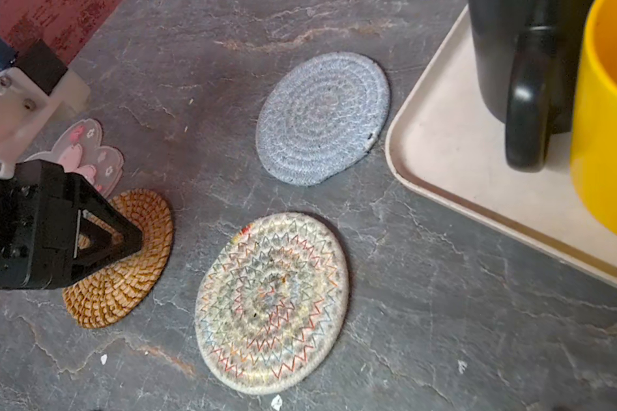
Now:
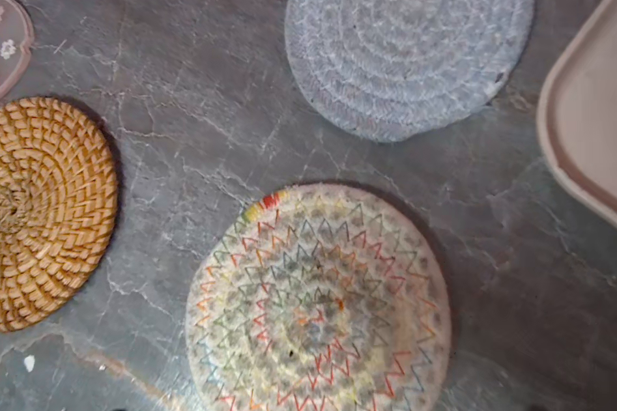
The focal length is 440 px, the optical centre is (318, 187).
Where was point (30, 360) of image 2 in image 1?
[104, 357]
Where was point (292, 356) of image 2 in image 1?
[255, 317]
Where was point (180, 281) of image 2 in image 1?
[194, 290]
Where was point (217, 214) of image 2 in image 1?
[217, 246]
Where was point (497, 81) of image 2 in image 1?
[370, 138]
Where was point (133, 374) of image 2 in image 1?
[164, 353]
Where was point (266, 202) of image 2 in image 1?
[243, 230]
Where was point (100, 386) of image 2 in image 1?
[144, 365]
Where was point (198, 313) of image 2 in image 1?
[202, 302]
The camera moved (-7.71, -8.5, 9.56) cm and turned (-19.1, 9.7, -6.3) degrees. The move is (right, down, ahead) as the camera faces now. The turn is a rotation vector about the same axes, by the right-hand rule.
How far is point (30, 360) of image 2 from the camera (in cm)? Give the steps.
Same point in image 1: (104, 357)
Lens distortion: small, but non-square pixels can throw off triangulation
Depth by eye ≈ 20.3 cm
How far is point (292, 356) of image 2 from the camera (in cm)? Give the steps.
Same point in image 1: (255, 317)
Lens distortion: small, but non-square pixels can throw off triangulation
Depth by eye ≈ 17.5 cm
